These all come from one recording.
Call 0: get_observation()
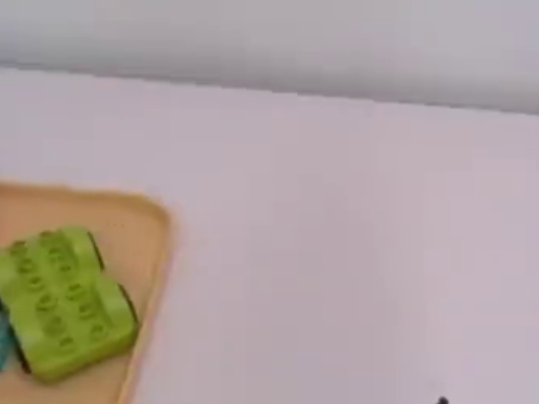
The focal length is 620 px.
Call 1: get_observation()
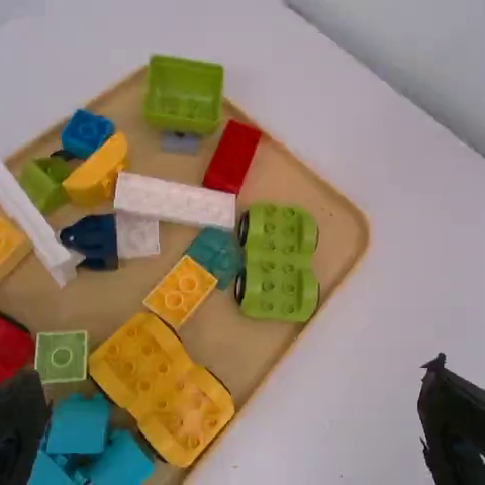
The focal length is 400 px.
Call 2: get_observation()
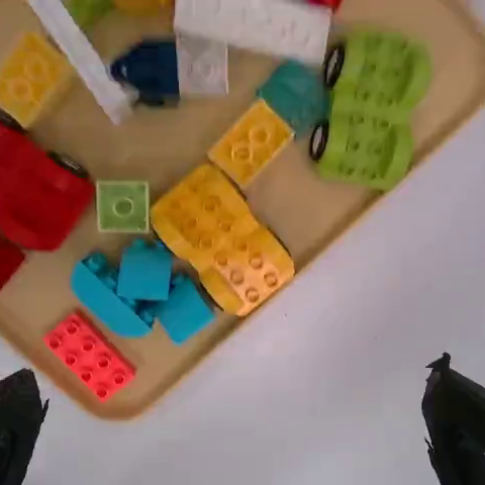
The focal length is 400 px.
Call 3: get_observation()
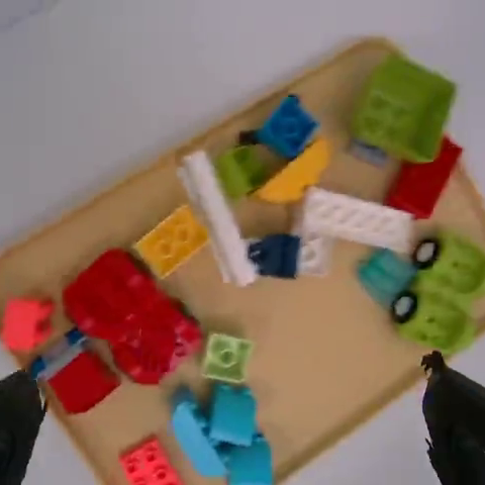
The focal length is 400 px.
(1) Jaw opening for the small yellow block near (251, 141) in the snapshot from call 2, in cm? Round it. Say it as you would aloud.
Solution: Three centimetres.
